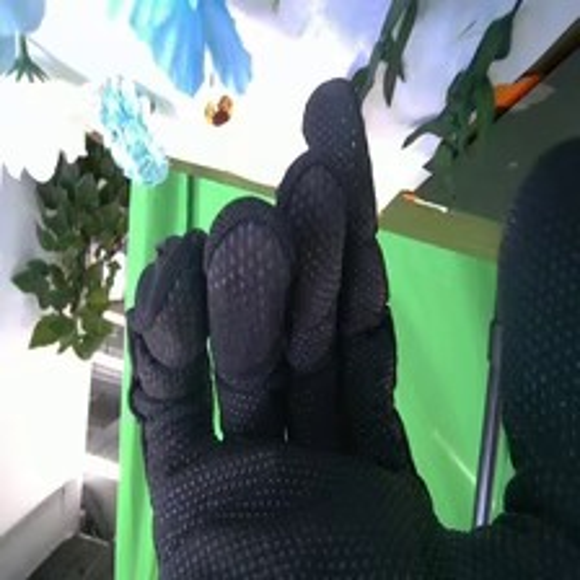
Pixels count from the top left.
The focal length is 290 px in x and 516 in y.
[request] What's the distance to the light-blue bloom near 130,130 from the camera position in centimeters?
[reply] 17.9 cm
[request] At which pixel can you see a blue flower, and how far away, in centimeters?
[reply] 195,42, 7.4 cm
